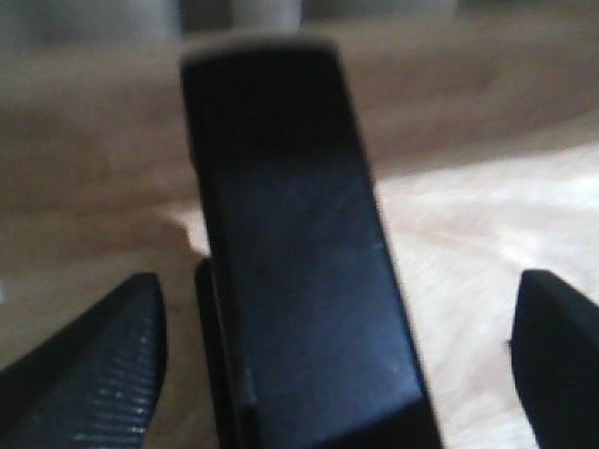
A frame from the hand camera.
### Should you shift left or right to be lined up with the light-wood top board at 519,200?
Right

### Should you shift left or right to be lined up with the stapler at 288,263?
Left

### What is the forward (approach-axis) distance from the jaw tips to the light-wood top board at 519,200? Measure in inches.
Approximately 4.3 in

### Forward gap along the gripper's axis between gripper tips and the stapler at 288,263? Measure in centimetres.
Approximately 1.2 cm

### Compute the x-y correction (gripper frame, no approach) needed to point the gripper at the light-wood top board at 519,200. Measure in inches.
Right 2.7 in, then down 1.1 in

